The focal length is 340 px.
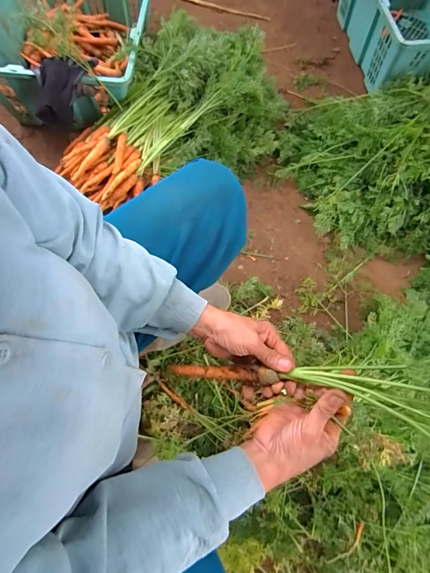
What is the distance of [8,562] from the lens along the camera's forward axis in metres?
0.197

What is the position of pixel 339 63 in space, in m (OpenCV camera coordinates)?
(0.395, -0.714, 1.050)

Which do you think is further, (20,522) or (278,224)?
(278,224)

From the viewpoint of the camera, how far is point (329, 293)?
80.6 cm

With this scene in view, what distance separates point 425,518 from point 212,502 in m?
0.453

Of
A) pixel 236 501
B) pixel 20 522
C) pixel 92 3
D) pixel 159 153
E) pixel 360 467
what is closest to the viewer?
pixel 20 522

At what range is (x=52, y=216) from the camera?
31.1 cm

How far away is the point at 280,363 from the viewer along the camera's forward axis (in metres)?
0.393

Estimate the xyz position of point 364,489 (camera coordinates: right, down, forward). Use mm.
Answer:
(251, 338, 607)

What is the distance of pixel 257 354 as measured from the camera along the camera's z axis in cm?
38.8

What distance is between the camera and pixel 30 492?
212mm

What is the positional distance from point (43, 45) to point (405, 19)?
117.0 centimetres

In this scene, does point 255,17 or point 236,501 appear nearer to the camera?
point 236,501

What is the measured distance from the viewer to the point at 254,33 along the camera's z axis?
820 mm

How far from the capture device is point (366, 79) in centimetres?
98.6

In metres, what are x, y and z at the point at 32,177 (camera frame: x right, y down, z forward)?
(-0.159, -0.095, 0.287)

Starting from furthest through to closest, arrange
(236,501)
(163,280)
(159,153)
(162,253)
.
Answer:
(159,153)
(162,253)
(163,280)
(236,501)

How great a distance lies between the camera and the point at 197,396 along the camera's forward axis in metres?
0.685

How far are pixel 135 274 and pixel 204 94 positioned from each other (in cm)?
58.8

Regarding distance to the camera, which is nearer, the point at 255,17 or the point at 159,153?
the point at 159,153

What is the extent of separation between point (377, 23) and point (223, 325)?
39.51 inches

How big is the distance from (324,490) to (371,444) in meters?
0.110

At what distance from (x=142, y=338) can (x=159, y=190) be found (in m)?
0.212
